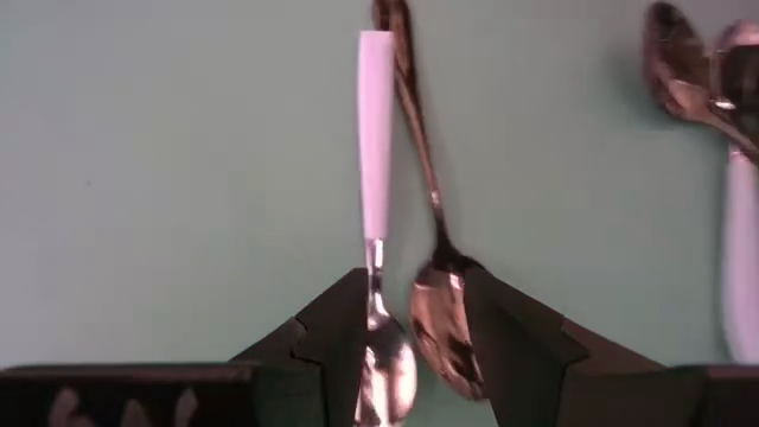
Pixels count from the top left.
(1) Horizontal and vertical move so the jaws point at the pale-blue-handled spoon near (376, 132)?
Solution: 1.3cm left, 3.5cm up
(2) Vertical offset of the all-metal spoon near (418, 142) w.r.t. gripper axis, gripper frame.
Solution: 3.0cm up
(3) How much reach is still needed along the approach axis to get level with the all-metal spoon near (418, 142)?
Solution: 6.5cm
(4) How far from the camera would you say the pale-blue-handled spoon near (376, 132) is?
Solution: 15.3cm
